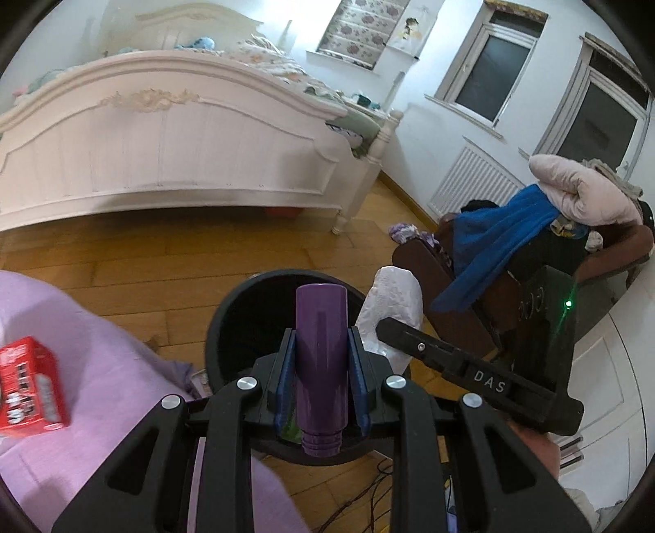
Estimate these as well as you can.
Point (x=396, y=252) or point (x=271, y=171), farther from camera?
point (x=396, y=252)
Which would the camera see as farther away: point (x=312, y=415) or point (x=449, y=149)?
point (x=449, y=149)
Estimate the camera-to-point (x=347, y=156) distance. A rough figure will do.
101 cm
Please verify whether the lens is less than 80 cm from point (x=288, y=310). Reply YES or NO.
YES
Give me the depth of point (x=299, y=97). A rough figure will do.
70 cm
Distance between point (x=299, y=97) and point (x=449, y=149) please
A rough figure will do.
140 cm
